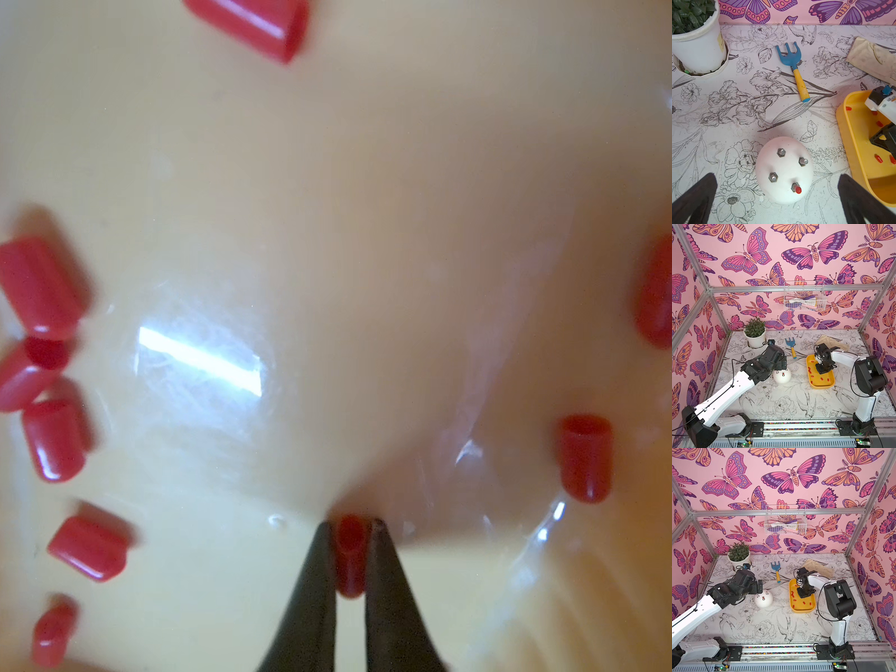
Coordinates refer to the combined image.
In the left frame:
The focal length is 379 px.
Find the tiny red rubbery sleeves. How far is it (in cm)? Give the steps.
Location: (53, 440)
Endpoints: (47, 400), (71, 478)
Apparent span = sqrt((71 - 47)^2 + (478 - 400)^2) = 82 px
Physical span: about 1.8 cm
Depth = focal length * physical span / apparent span = 379 * 1.8 / 82 = 8.3 cm
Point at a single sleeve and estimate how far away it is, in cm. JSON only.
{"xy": [350, 576], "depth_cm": 8.8}
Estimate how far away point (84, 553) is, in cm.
9.3
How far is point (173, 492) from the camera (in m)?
0.091
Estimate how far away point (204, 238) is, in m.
0.069
